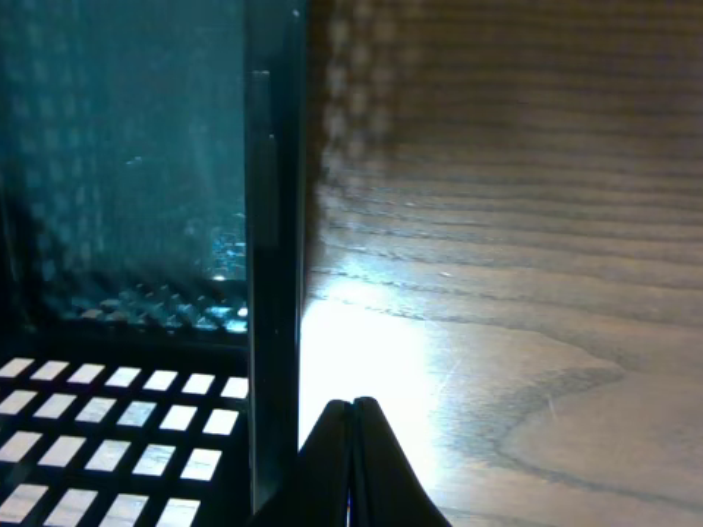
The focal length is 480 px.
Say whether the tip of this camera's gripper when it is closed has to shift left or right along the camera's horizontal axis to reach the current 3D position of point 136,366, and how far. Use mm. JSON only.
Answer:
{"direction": "left", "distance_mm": 74}

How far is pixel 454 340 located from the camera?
0.16m

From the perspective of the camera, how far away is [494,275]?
15.5 cm

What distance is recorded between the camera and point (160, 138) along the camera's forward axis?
15.2 cm

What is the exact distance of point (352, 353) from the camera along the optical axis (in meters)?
0.17

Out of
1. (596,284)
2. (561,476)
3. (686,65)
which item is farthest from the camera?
(561,476)

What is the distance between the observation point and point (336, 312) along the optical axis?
0.534 feet

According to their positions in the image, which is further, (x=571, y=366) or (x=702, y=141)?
(x=571, y=366)

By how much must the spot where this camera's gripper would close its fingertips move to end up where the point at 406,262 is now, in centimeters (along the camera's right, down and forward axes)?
(1.9, -3.5, 6.1)

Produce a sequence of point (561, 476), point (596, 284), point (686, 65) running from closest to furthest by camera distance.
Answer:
point (686, 65) < point (596, 284) < point (561, 476)

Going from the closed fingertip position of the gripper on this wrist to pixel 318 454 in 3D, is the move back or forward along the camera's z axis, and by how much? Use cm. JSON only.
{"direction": "back", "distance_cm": 2.2}

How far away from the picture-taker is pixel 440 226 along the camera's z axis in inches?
5.95

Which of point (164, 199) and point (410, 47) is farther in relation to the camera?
point (164, 199)

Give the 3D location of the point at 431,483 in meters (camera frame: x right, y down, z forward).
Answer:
(0.030, 0.084, 0.181)

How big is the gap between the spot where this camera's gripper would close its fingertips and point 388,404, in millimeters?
80

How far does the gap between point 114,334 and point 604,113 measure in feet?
0.59

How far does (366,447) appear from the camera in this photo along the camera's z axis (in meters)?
0.07

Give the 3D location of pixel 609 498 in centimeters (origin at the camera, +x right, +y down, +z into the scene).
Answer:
(9.7, 8.8, 17.7)

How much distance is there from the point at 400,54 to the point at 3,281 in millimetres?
162

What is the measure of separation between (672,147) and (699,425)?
98 millimetres

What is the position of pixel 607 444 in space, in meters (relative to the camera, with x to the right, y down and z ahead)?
(0.092, 0.065, 0.170)

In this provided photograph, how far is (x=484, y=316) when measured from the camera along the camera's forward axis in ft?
0.52

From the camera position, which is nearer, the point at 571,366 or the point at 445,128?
the point at 445,128

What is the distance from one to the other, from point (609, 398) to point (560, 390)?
1.7 cm

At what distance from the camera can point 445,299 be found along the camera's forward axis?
15.8cm

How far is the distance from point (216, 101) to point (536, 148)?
0.10 metres

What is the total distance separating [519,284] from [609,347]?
0.04 metres
